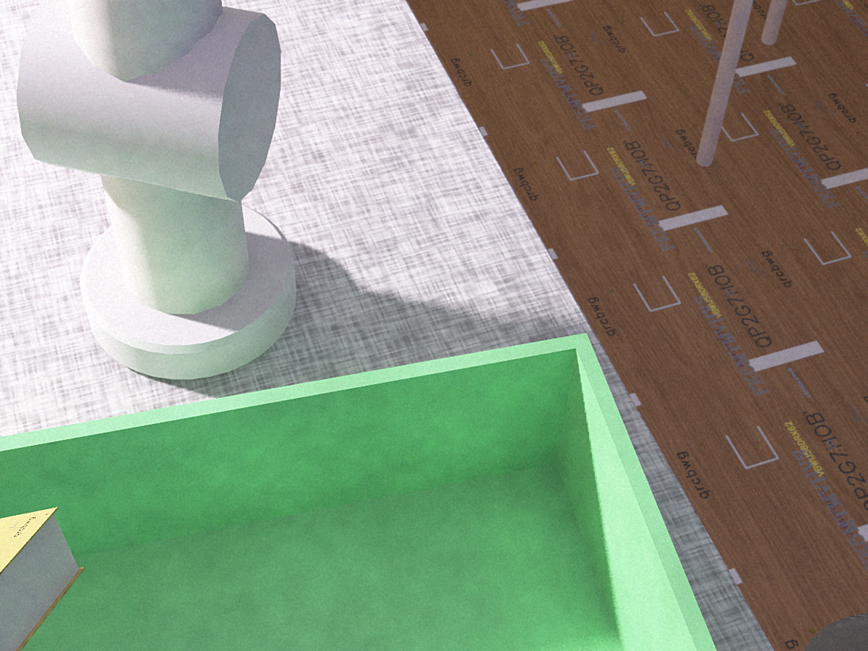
The spot at pixel [252, 109] and the spot at pixel [351, 358]: how much farther off is the second one?
4.8 in
For the spot at pixel [199, 27] and the spot at pixel [531, 273], whose distance to the camera is larger?
the spot at pixel [531, 273]
How far away does the spot at pixel [239, 62] sit from the point where this was shot?
28.4 in
What's the depth to the spot at pixel [693, 570]?
31.0 in
How distant is the spot at pixel [351, 358] from the spot at pixel [498, 602]?
8.1 in
What's the depth of the spot at pixel [498, 602] in this frame?
30.2 in
